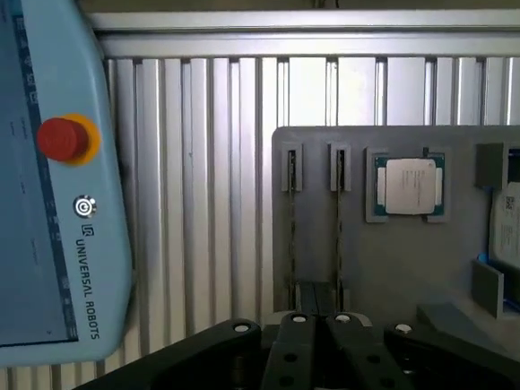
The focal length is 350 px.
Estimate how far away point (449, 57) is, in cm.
28.4
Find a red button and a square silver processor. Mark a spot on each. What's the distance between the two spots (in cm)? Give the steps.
Red button: pixel (63, 139), depth: about 23.5 cm
Square silver processor: pixel (409, 189), depth: about 26.8 cm
Offset in the image plane: about 24.6 cm
Depth offset = 26.8 - 23.5 = 3.3 cm
Distance = sqrt(offset in the image plane^2 + depth offset^2) = sqrt(24.6^2 + 3.3^2) = 24.8 cm
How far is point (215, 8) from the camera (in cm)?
113.5
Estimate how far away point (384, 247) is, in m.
0.284
